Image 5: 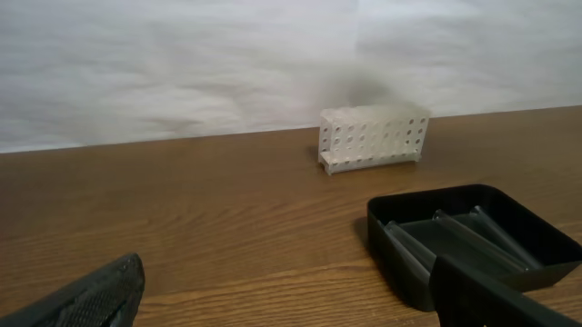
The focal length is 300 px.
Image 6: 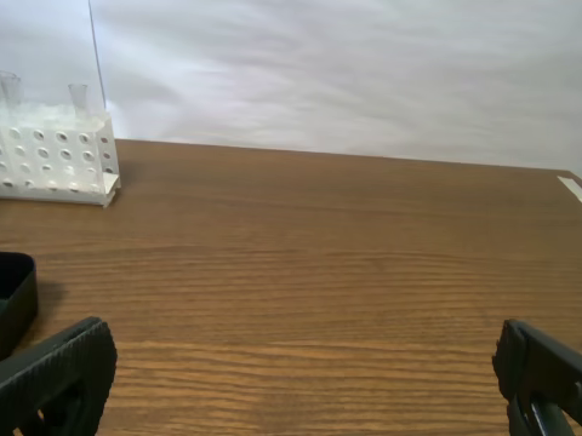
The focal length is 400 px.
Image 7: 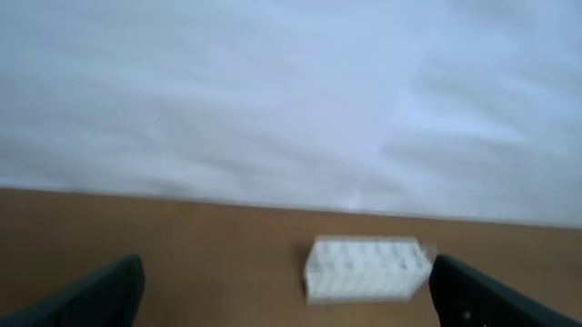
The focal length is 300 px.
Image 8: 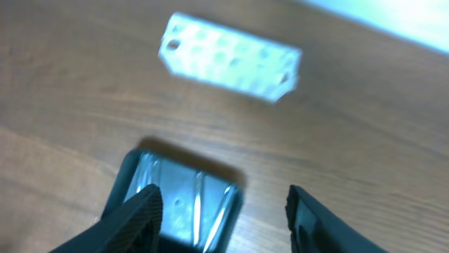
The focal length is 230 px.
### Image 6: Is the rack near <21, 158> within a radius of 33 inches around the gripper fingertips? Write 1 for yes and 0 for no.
1

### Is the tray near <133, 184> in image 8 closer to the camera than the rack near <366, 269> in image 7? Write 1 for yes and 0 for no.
1

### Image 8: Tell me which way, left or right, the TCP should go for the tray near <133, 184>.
Left.

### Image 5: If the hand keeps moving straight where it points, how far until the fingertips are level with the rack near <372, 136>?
Around 15.4 inches.

